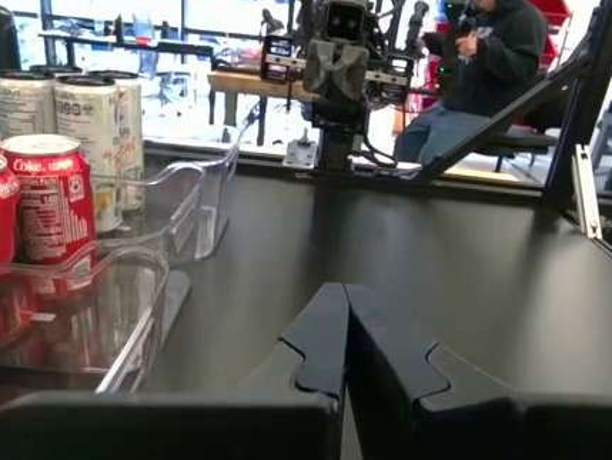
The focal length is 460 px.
By my estimate, pixel (189, 322) is 351 millimetres from the camera.
By my estimate, pixel (66, 207) is 346 millimetres from the camera.
By my estimate, pixel (521, 196) is 792 millimetres from the camera.
By my estimate, pixel (13, 113) is 433 millimetres from the camera.
By my estimate, pixel (387, 425) is 71 millimetres from the camera.
By my estimate, pixel (89, 333) is 313 millimetres from the camera.
The segment joining pixel (521, 196) and pixel (89, 333) has a length of 716 millimetres.
The camera sees pixel (310, 137) at a depth of 792 millimetres.
